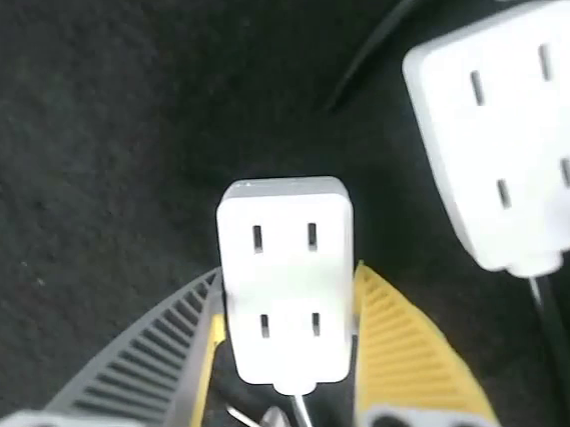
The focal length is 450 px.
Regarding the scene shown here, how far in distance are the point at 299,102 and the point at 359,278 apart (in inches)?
1.81

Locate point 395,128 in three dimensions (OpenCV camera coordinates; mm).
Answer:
(26, -20, 111)

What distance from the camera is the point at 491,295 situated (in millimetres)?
122

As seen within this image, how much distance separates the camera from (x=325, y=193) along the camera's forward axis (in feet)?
0.315

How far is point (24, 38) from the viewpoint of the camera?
0.359ft

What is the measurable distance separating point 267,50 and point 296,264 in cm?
5.0

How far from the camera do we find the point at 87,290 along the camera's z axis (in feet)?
0.430

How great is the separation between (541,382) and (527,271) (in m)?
0.045

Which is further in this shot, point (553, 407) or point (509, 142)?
point (553, 407)

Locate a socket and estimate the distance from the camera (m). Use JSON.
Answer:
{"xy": [286, 232], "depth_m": 0.098}

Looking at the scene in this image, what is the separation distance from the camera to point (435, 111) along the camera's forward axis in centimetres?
9.1

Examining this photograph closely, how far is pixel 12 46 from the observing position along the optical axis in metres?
0.110

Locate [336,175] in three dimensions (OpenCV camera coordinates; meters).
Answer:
(0.013, -0.010, 0.115)

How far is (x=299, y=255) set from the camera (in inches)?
3.93

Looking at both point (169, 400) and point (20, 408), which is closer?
point (169, 400)

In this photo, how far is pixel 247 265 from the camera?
0.333 ft

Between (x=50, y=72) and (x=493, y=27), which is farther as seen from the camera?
(x=50, y=72)

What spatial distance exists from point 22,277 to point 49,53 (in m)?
0.065
